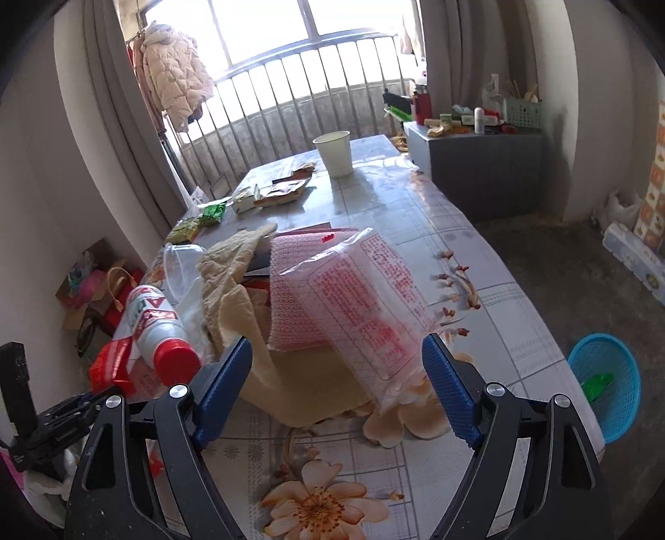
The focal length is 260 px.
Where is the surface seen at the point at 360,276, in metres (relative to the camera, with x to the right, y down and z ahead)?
(0.015, 0.001, 0.176)

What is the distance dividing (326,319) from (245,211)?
1.296 ft

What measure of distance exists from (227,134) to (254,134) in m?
0.257

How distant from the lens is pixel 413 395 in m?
0.166

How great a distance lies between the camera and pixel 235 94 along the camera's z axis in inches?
63.33

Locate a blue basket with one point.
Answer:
(607, 382)

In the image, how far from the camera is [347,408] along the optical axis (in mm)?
169

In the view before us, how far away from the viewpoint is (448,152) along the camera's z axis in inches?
31.14

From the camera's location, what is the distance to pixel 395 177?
424mm

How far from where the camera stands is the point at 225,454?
0.156 metres

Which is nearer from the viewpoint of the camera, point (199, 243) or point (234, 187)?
point (199, 243)

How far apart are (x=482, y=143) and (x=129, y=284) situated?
65.25 inches

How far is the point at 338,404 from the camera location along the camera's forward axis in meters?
0.171

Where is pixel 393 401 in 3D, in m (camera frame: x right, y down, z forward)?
(0.038, 0.090, 0.162)

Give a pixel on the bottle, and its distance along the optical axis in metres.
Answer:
[160, 328], 0.171 metres

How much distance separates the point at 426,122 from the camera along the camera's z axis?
0.883m

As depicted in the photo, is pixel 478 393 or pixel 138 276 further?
pixel 138 276

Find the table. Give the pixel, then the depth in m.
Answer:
(478, 249), 0.253 m

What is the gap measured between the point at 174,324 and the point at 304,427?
0.141m

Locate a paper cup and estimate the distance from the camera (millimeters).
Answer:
(335, 152), 448 millimeters

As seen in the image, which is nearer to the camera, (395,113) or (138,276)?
(138,276)
